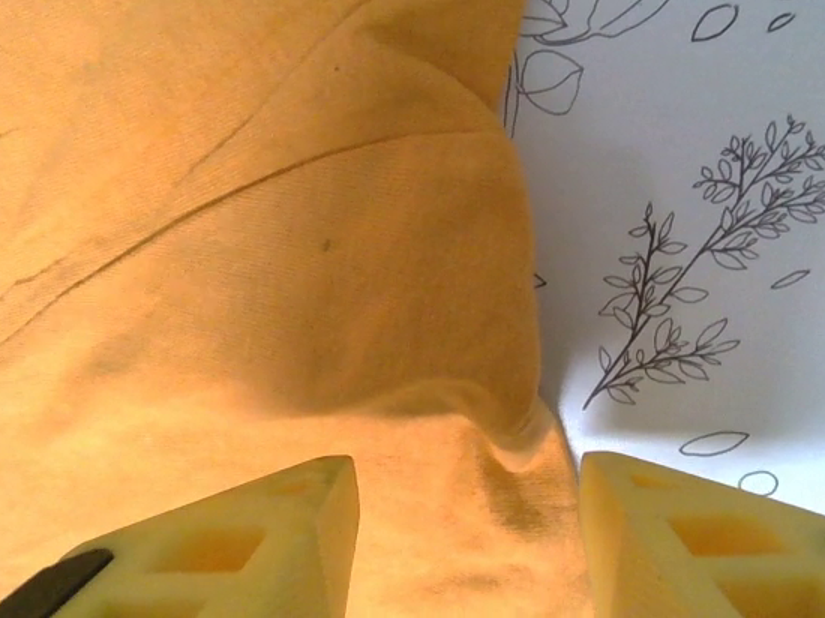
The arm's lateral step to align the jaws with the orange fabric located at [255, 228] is 1.4 inches left.
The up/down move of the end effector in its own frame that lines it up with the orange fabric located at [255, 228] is 1.3 inches up.
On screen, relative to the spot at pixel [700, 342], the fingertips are lower.
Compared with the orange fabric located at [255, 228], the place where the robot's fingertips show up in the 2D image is lower.
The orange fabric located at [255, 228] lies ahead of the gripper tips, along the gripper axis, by 0.9 inches.
